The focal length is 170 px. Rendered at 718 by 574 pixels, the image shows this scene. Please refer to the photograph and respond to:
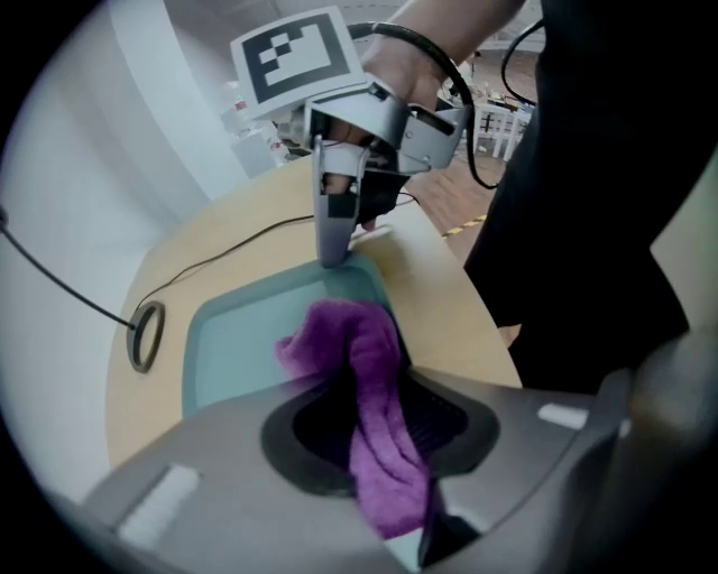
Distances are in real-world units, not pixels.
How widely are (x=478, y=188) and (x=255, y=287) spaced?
1803mm

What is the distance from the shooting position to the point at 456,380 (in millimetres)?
73

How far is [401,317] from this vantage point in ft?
0.442

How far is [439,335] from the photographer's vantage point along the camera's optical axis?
12.2 centimetres

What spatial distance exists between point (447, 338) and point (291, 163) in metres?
0.518

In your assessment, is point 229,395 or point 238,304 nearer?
point 229,395

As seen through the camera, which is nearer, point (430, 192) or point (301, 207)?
point (301, 207)

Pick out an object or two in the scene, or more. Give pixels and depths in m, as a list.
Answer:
- tray (230, 336): 0.151 m
- cloth (361, 348): 0.107 m

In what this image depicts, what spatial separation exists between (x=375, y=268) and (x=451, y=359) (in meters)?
0.096

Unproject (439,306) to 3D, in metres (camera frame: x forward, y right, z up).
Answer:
(0.133, 0.063, -0.018)

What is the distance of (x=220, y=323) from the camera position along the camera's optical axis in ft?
0.528

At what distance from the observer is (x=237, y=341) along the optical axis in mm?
147

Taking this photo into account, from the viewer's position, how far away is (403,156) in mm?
95

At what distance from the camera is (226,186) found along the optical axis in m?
0.766

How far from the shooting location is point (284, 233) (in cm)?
22.0

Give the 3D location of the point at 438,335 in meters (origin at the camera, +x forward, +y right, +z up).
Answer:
(0.122, 0.058, -0.040)

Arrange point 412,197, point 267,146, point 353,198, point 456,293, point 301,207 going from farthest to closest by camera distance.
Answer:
point 267,146 → point 301,207 → point 412,197 → point 456,293 → point 353,198

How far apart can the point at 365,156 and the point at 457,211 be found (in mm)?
1336
